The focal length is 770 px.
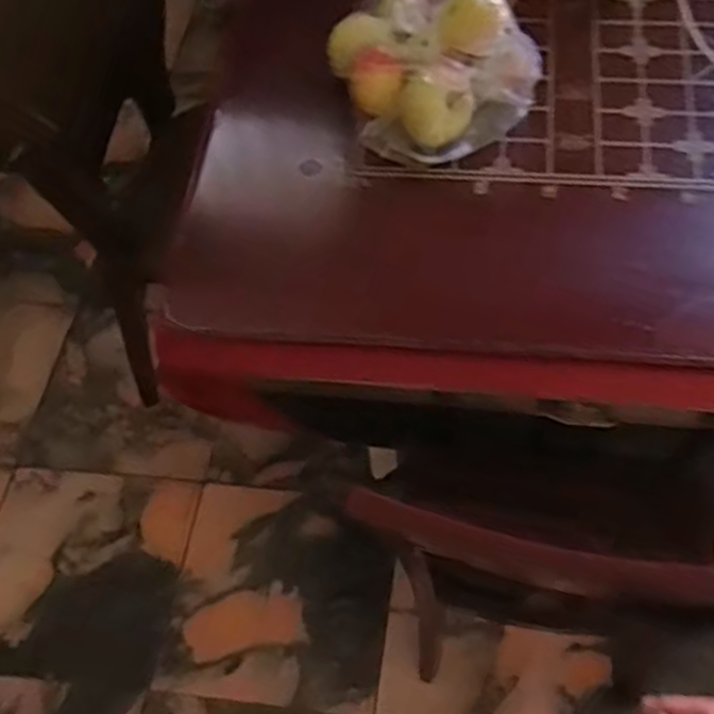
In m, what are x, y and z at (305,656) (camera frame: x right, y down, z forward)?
(-0.097, 0.563, 1.414)

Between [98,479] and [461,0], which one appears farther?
[98,479]

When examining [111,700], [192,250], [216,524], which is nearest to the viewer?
[192,250]

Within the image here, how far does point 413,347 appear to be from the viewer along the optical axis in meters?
0.981

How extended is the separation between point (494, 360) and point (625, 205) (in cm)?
24.3

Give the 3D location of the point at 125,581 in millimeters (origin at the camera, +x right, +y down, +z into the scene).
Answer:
(-469, 458, 1558)

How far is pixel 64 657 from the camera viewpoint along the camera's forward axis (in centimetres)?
150.1

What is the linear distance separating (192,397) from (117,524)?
0.838m

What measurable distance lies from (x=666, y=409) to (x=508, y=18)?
50.6cm

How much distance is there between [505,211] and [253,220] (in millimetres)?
301

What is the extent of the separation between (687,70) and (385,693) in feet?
3.667

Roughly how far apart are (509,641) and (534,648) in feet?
0.158

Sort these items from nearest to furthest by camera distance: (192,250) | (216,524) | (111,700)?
(192,250)
(111,700)
(216,524)

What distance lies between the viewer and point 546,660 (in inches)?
53.19

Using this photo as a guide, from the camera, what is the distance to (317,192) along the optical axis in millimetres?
920

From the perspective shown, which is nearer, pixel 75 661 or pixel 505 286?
pixel 505 286

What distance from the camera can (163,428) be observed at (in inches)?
71.28

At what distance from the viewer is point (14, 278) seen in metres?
2.101

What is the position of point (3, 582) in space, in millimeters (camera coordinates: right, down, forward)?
(-730, 469, 1602)

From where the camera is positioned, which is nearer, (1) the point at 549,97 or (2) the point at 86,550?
(1) the point at 549,97

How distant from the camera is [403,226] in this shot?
3.082ft

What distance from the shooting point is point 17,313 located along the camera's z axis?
2074mm

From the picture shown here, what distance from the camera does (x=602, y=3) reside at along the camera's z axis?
1136 mm
